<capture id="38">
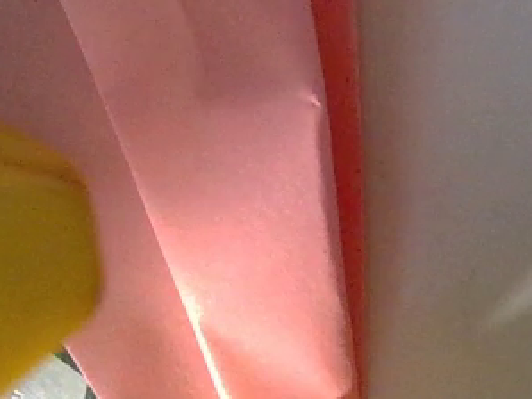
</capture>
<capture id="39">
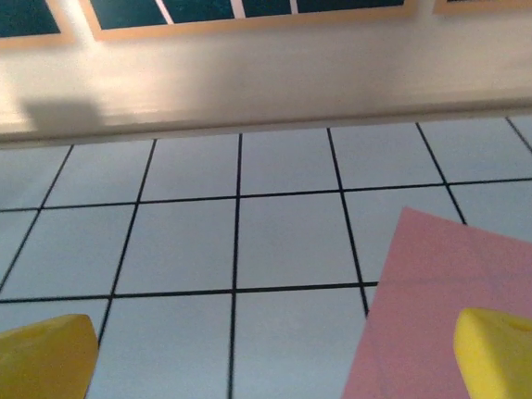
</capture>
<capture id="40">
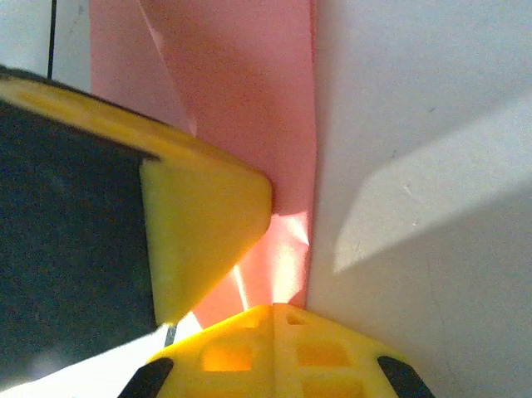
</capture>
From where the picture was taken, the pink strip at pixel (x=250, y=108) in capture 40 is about 9.0cm away.
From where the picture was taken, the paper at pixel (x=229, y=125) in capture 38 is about 9.4cm away.
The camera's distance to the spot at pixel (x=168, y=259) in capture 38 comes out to 10.3cm.
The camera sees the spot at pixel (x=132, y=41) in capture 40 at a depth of 11.2cm.
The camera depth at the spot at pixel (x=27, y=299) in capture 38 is 7.0cm.
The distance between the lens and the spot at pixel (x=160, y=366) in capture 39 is 25.6cm.
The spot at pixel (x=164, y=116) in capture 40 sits 10.8cm from the camera.
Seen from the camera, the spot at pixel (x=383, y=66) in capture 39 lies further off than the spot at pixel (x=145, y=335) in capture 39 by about 12.8cm.
